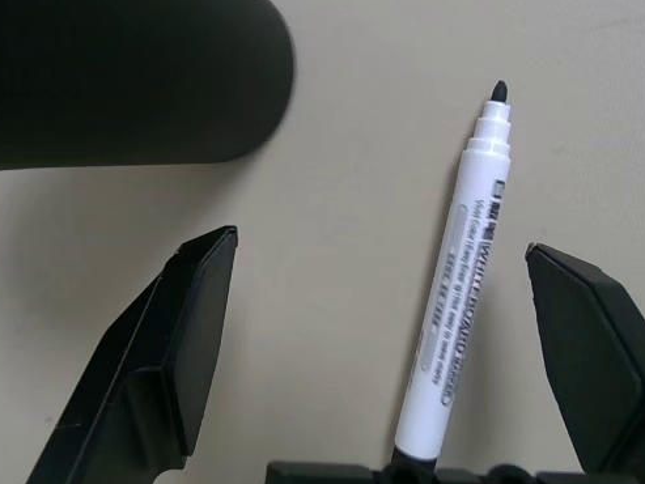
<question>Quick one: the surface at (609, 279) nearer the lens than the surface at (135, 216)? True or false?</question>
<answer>True</answer>
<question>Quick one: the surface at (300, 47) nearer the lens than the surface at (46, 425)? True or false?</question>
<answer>True</answer>
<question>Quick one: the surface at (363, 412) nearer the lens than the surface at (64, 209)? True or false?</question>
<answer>True</answer>
